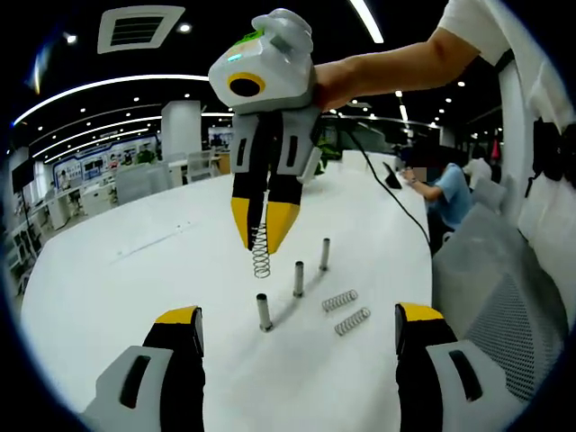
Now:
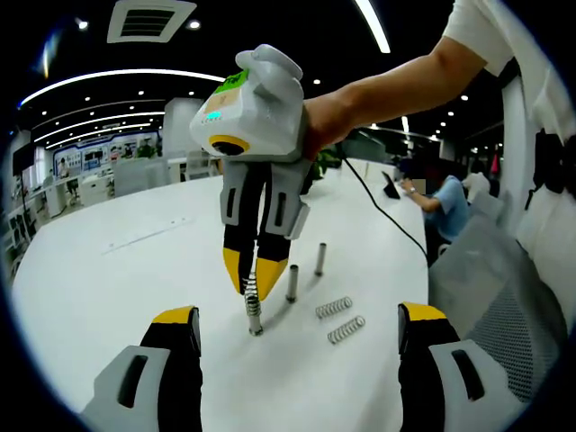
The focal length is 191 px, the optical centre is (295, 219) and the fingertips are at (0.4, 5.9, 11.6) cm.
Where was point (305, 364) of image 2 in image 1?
[314, 356]
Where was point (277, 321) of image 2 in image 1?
[286, 317]
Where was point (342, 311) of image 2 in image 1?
[348, 304]
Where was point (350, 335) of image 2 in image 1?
[356, 326]
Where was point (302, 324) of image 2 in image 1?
[310, 318]
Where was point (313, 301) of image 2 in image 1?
[320, 296]
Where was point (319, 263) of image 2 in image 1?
[323, 258]
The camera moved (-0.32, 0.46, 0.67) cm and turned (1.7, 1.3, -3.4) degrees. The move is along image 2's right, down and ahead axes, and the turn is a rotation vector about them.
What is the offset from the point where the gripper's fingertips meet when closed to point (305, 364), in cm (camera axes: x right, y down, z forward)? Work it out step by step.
In image 1: (314, 356)
Lens distortion: too large to triangulate
Depth ≈ 16.2 cm
Right of the camera ≈ 1.1 cm
Down from the camera ≈ 15.6 cm
Offset = (right, down, depth) - fingertips = (1.1, 15.6, 16.2) - (0.4, 5.9, 11.6) = (0.7, 9.7, 4.6) cm
Between the fingers? no
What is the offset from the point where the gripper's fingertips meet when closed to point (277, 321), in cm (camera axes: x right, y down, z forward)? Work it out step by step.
In image 1: (286, 317)
Lens distortion: small
Corrected for the turn = (286, 317) rotated by (-1.7, -1.3, 3.4) degrees = (275, 324)
Shift in y = 324 - 321 = 3 px, too small to triangulate
Depth ≈ 21.9 cm
Right of the camera ≈ -2.3 cm
Down from the camera ≈ 13.1 cm
Offset = (right, down, depth) - fingertips = (-2.3, 13.1, 21.9) - (0.4, 5.9, 11.6) = (-2.7, 7.2, 10.3) cm
Between the fingers? no
